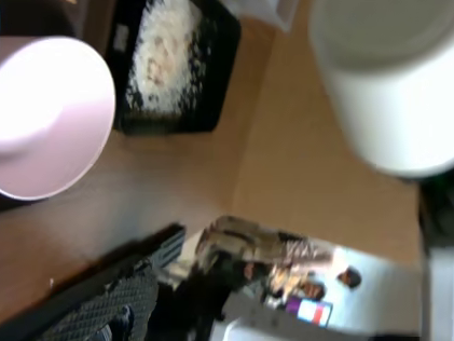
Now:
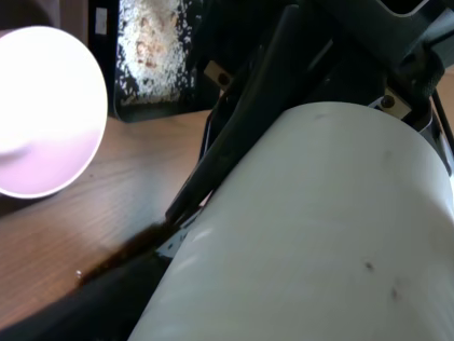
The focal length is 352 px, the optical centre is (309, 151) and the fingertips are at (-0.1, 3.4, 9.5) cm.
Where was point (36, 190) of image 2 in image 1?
[29, 192]
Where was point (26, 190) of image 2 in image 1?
[19, 191]
